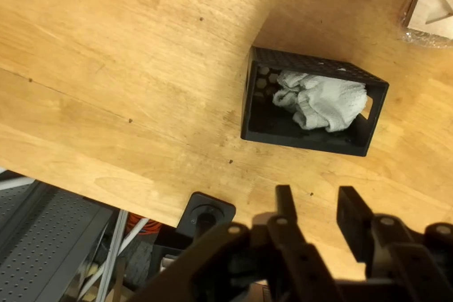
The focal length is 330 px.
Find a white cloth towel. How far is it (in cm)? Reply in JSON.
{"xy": [323, 99], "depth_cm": 36.1}
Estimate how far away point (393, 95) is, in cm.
45.5
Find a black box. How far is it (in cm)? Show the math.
Location: (270, 127)
Endpoints: (244, 92), (379, 113)
Span in pixels = √((379 − 244)² + (113 − 92)²) = 137 px
True span ≈ 13.8 cm
Depth = focal length × true span / span in pixels = 330 × 13.8 / 137 = 33.2 cm
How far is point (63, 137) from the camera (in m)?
0.466
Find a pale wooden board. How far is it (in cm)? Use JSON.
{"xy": [123, 59], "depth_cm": 42.3}
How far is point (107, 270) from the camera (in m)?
1.484
